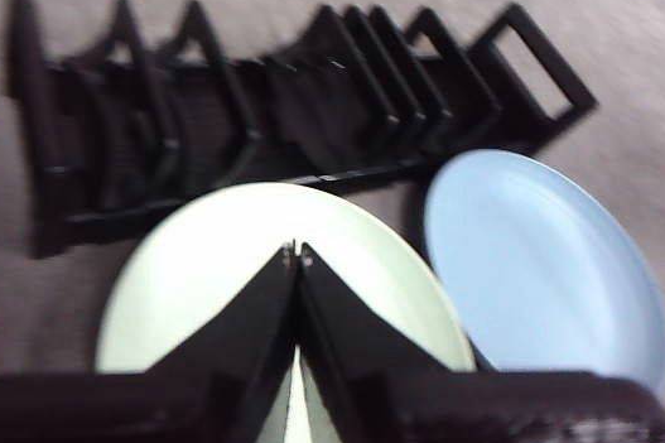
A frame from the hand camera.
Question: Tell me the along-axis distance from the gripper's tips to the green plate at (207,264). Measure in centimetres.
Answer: 16 centimetres.

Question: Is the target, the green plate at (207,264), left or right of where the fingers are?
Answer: Left.

